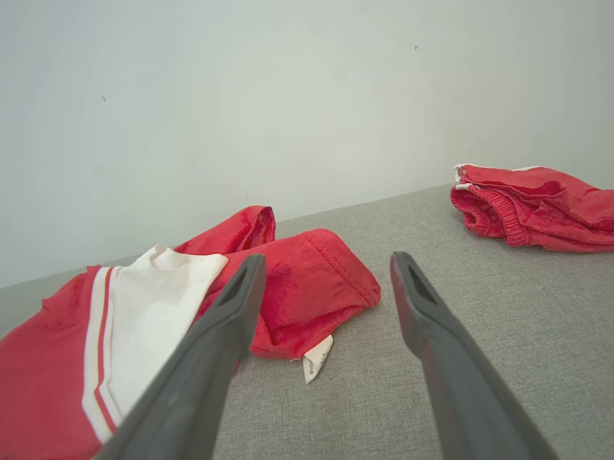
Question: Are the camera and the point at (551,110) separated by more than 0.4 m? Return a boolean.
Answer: True

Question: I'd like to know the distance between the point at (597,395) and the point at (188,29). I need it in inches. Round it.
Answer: 28 in.

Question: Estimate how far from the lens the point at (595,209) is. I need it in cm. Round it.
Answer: 27 cm.

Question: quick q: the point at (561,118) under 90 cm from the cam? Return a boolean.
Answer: True

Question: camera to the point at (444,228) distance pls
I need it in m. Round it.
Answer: 0.34 m.

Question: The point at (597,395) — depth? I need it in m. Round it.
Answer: 0.15 m.

